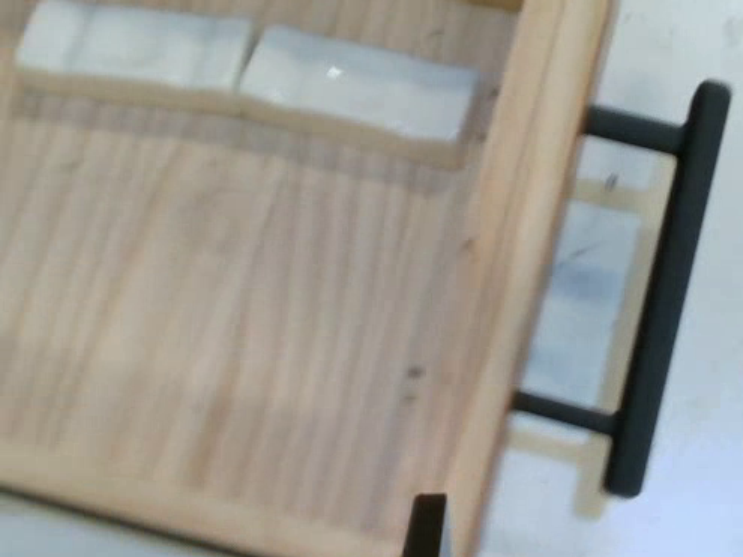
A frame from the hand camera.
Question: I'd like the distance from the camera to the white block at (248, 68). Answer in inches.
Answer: Roughly 16.4 in

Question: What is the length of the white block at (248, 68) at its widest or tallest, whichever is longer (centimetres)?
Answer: Roughly 10.5 cm

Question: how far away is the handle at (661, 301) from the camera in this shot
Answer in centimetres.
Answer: Roughly 34.9 cm

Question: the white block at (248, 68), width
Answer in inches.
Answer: Roughly 1.8 in

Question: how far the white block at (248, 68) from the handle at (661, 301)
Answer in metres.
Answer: Roughly 0.217 m

